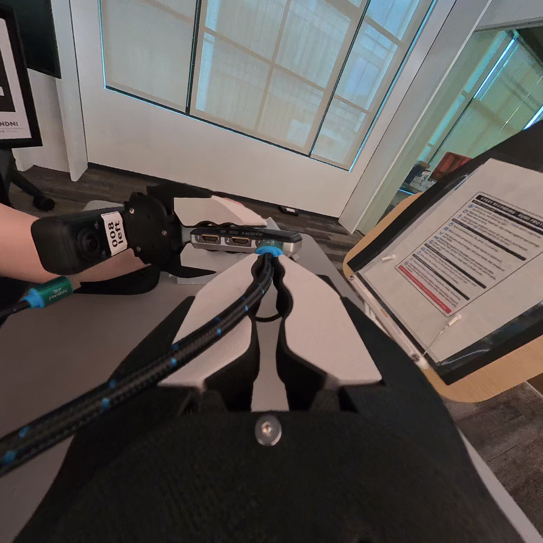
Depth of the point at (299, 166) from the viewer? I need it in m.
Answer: ~3.06 m
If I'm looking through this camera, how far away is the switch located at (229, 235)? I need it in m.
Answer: ~0.20 m
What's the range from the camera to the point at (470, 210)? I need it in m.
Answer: ~0.38 m
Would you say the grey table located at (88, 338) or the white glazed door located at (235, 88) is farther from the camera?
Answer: the white glazed door
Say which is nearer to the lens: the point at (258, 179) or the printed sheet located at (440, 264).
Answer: the printed sheet located at (440, 264)
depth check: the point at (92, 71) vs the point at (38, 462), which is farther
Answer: the point at (92, 71)
